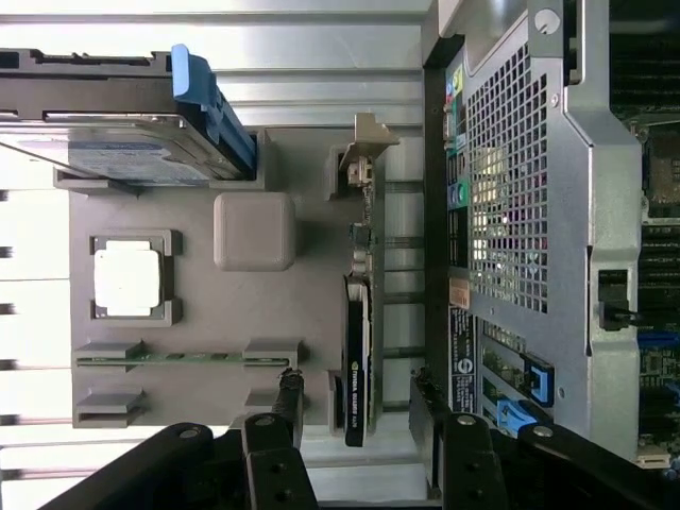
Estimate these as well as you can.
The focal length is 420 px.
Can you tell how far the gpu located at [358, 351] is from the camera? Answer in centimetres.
22.0
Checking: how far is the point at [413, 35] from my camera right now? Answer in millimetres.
295
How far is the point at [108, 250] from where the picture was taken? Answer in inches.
10.8
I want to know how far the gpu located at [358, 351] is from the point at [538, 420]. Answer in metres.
0.091
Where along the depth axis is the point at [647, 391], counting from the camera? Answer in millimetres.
290
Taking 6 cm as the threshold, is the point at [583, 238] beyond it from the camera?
yep
